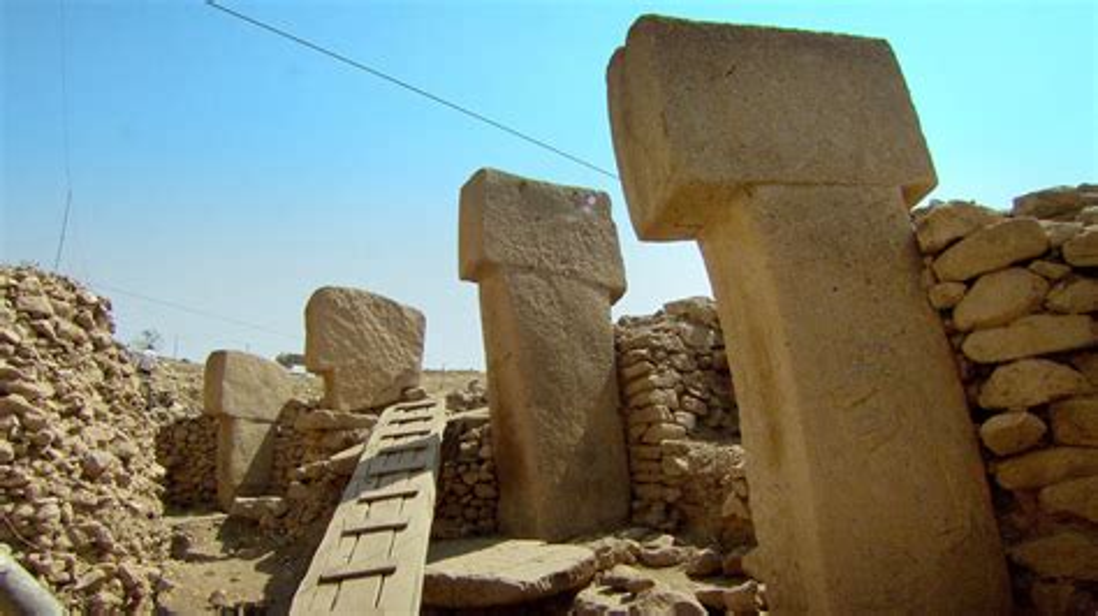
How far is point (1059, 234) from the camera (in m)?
2.236
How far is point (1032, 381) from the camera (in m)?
2.150
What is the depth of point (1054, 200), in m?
2.539
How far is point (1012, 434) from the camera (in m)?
2.178
